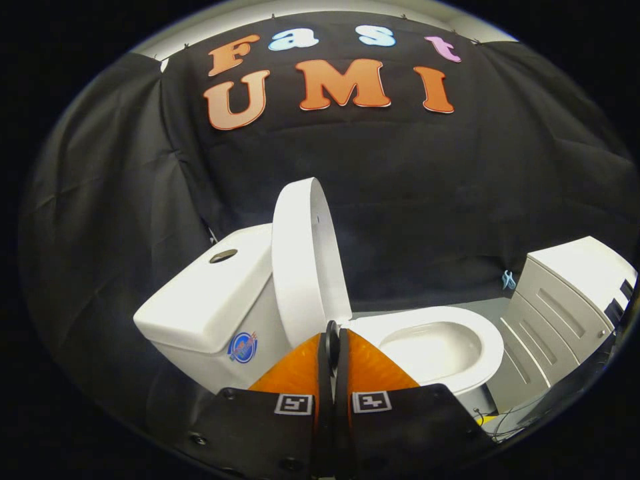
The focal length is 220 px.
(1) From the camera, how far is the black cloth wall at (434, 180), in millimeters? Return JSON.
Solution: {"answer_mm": 873}
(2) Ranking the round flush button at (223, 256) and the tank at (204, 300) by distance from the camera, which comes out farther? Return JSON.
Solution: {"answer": "round flush button"}
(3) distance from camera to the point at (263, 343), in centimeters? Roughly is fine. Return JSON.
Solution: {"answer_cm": 25}
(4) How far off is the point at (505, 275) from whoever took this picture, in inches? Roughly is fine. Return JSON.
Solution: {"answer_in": 40}
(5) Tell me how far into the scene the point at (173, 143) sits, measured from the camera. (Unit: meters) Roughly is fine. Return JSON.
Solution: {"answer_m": 0.80}
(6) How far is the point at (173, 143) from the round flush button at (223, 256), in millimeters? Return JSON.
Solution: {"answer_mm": 957}
